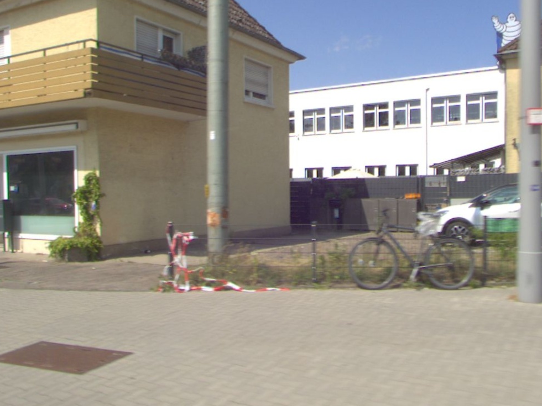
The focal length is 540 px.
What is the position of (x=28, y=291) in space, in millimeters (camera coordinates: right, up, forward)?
(-3724, -1319, 8486)

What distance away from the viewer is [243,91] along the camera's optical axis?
17.7 meters

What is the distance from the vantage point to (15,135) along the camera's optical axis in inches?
556

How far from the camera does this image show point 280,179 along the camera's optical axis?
19.7 m

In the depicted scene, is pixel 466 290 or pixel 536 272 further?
pixel 466 290

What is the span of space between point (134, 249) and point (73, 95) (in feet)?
13.1

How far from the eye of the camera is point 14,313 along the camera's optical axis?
7.07 meters

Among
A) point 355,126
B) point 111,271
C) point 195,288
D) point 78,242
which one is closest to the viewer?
point 195,288

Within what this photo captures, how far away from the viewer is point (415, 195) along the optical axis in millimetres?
19966

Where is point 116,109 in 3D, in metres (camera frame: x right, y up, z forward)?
(-3.71, 2.18, 13.24)

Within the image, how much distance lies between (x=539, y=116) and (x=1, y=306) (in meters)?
7.40

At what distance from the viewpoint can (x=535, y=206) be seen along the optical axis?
6.64 meters

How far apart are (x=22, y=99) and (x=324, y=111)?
38.1 m

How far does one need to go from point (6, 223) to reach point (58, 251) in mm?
3003

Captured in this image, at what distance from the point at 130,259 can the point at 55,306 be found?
5235 millimetres

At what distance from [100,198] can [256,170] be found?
21.7ft

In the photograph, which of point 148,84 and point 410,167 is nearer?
point 148,84

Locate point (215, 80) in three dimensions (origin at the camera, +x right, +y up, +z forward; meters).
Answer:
(-0.87, 1.90, 8.78)

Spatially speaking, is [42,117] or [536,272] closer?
[536,272]

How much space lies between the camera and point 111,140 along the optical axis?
43.3ft

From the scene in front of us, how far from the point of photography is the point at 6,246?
14744 millimetres

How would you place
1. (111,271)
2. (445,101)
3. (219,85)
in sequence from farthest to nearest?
1. (445,101)
2. (111,271)
3. (219,85)

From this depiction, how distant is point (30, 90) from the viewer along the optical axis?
12.5 meters
